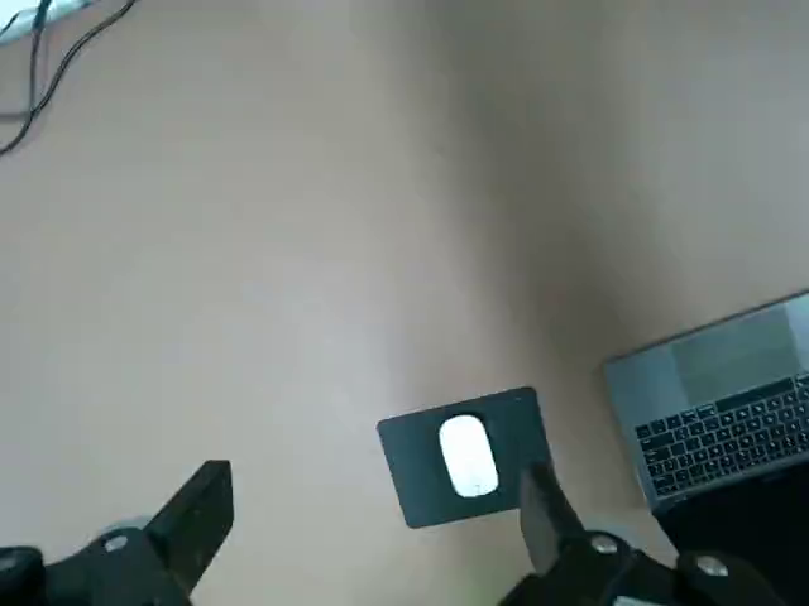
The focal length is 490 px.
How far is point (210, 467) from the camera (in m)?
0.133
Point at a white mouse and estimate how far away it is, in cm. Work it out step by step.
Location: (468, 456)
Endpoints: (445, 462), (490, 449)
Size in pixels = sqrt((490 - 445)**2 + (462 - 449)**2) = 47 px
Physical size ~ 6.0 cm
Depth = focal length * physical size / size in pixels = 490 * 6.0 / 47 = 62.6 cm
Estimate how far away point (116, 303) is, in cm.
63.0
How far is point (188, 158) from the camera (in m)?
0.589
